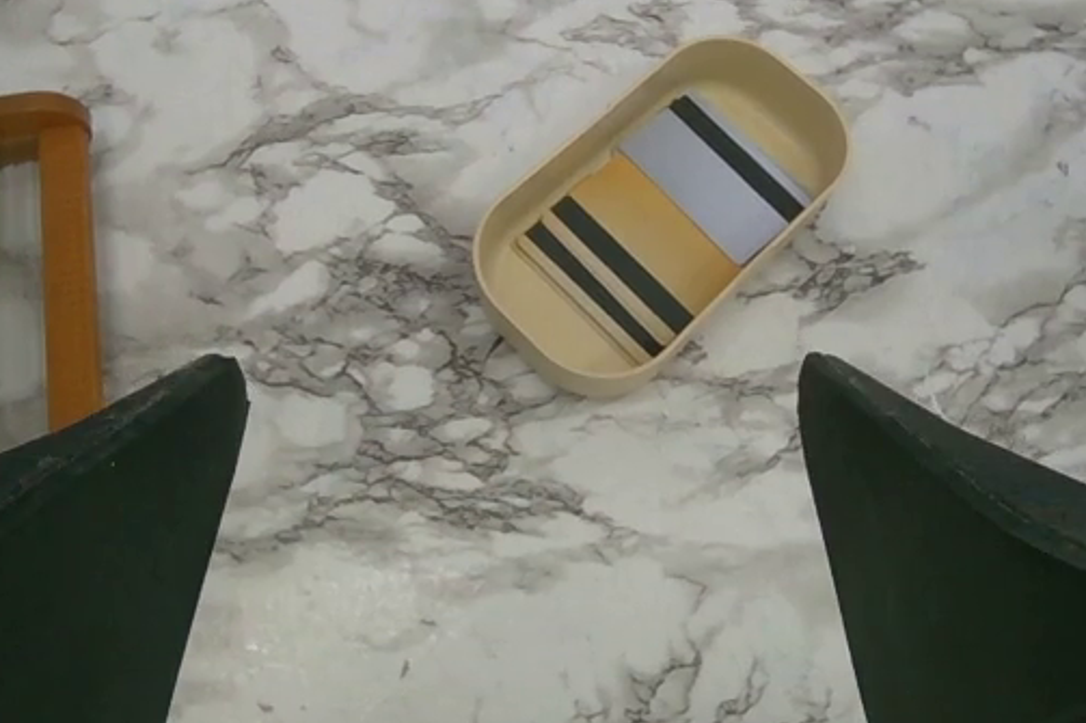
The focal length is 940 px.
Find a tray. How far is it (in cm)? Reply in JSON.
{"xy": [536, 344], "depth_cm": 39.6}
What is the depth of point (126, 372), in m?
0.417
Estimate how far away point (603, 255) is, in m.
0.444
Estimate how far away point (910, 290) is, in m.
0.458
